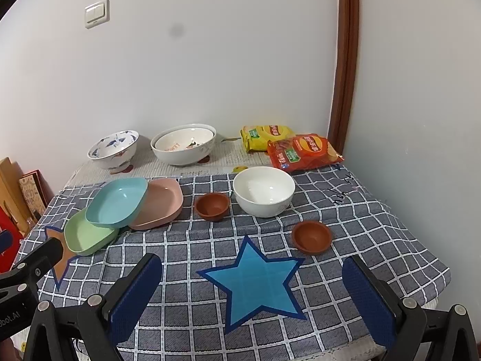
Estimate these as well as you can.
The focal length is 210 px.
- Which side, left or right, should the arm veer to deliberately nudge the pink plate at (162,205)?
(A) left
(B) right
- A
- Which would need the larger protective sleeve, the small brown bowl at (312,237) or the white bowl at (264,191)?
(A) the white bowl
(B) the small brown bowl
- A
